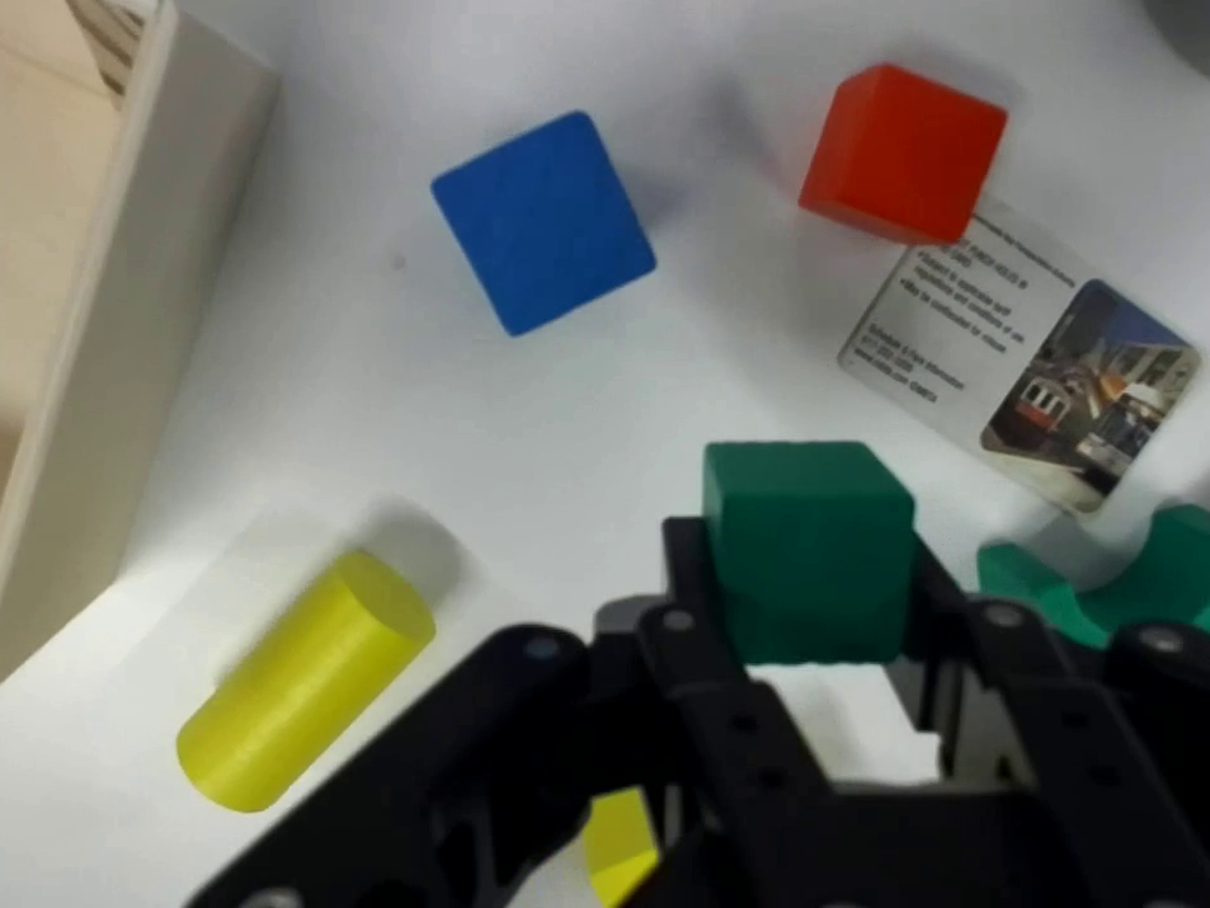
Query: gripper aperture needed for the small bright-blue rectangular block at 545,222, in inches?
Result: around 1 in
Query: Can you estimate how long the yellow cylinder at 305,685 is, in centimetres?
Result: around 7 cm
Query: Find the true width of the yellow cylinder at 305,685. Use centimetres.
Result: around 3 cm
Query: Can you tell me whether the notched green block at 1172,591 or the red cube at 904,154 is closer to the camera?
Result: the red cube
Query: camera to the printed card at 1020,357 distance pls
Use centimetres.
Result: around 23 cm
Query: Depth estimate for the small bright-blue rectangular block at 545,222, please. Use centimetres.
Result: around 16 cm
